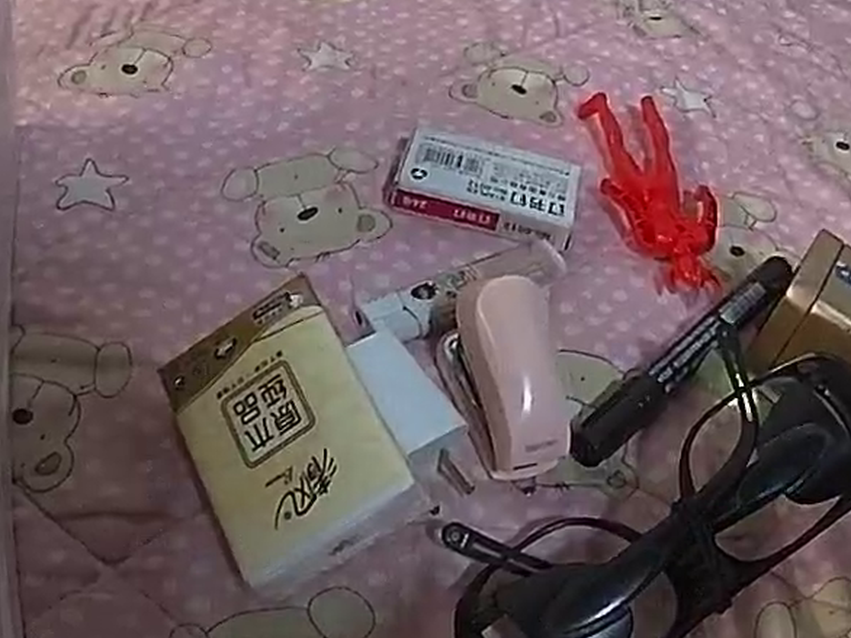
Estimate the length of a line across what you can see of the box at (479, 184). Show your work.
Physical span ≈ 7.0 cm
Opposite edges: (393, 164), (574, 207)
Span in the image = √((574 - 393)² + (207 - 164)²) = 186 px
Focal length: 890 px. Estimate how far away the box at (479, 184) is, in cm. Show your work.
Distance = focal length × physical span / span in the image = 890 × 7.0 / 186 = 33.5 cm
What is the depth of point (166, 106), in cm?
33.0
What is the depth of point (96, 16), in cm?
35.7
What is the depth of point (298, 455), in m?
0.23
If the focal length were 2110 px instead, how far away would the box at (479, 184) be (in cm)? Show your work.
Distance = focal length × physical span / span in the image = 2110 × 7.0 / 186 = 79.4 cm
